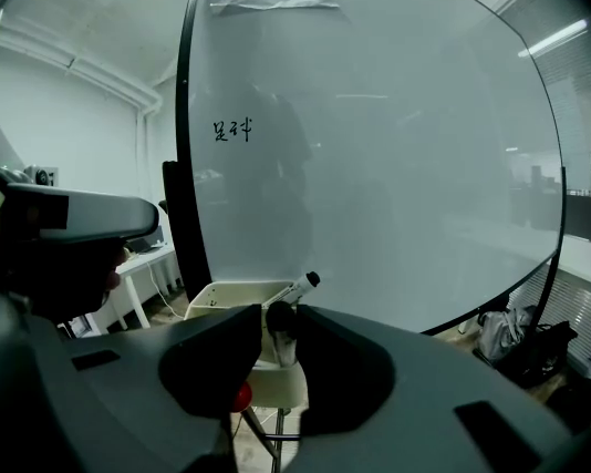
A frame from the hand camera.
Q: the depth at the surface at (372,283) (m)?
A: 0.209 meters
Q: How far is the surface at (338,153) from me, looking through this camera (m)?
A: 0.175 meters
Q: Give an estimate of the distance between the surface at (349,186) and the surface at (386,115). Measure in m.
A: 0.105 meters
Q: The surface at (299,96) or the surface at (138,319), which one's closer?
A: The surface at (299,96)
